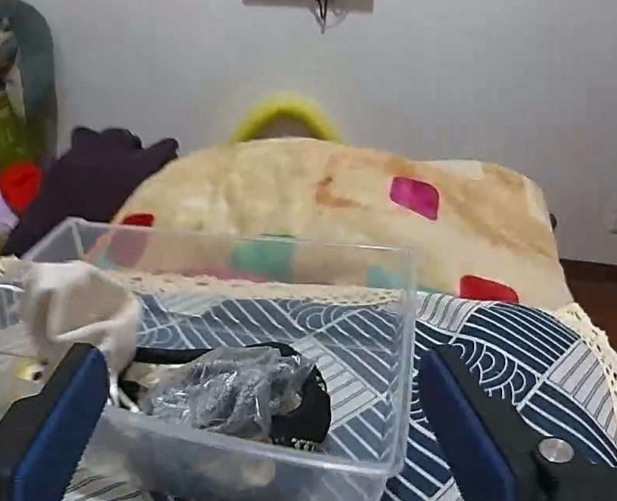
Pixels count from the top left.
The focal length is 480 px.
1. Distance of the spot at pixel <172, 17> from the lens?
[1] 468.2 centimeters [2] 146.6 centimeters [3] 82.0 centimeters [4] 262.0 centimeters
2
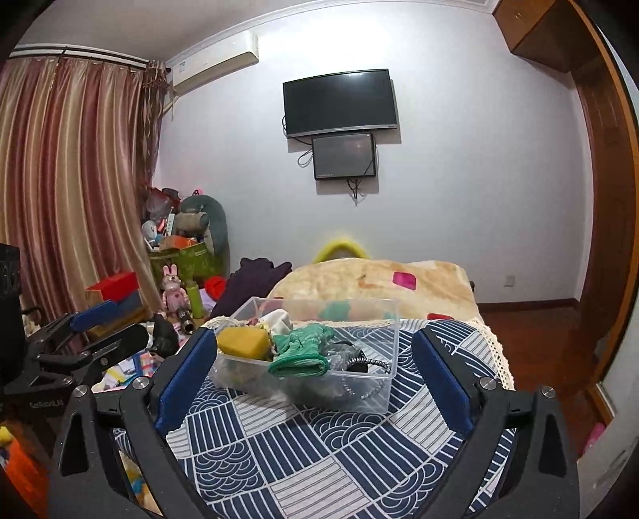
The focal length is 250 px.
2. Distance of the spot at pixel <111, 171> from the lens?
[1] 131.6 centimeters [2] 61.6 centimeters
1
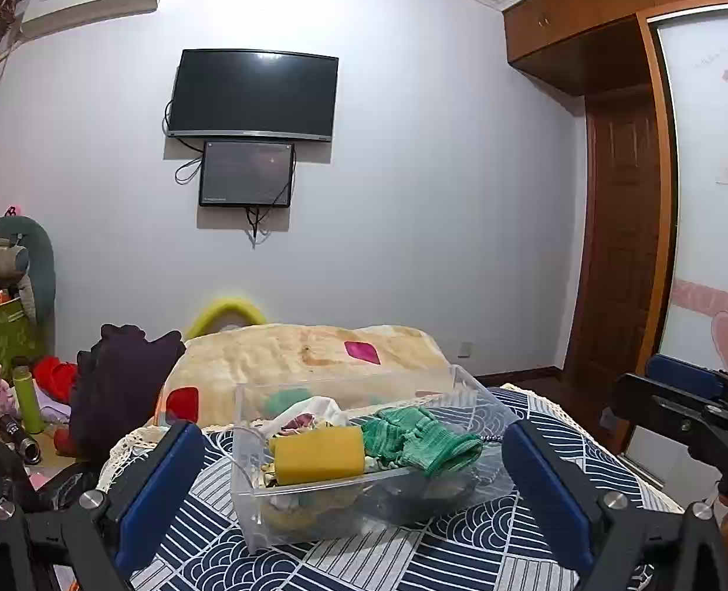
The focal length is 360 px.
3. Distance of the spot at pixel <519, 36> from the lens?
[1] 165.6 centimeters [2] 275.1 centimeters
1
